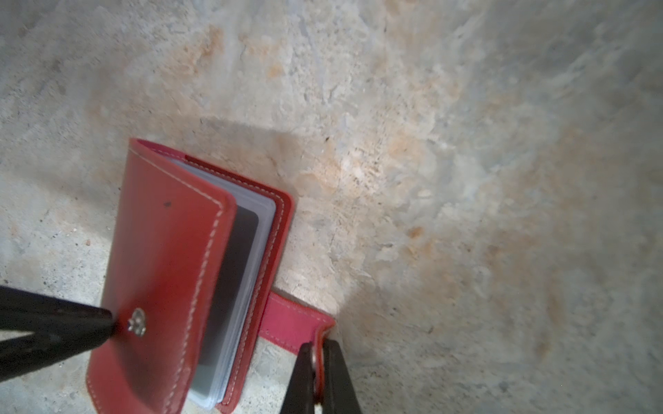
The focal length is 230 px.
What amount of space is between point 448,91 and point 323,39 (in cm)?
5.2

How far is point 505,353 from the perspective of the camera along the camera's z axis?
0.08 metres

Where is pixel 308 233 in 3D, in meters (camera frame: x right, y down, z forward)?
(-0.005, 0.004, 0.100)

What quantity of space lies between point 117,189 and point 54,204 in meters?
0.05

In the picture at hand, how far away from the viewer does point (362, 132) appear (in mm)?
92

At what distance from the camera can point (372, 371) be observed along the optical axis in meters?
0.10

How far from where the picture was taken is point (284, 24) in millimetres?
97

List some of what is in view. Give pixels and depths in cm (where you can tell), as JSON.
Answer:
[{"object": "clear sleeves", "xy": [264, 211]}, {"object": "dark credit card", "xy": [232, 286], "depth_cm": 10.5}]

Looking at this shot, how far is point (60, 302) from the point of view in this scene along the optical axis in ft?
0.33

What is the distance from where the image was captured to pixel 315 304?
101mm

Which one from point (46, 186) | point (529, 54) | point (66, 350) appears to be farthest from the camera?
point (46, 186)

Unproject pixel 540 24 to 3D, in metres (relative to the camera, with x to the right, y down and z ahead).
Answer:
(0.071, -0.060, 0.075)

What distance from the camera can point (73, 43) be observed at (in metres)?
0.13

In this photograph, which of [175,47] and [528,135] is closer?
[528,135]

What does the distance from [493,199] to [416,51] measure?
5.7cm

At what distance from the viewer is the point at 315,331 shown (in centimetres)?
10.1

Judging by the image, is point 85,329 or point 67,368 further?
point 67,368

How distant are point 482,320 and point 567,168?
5.5 centimetres
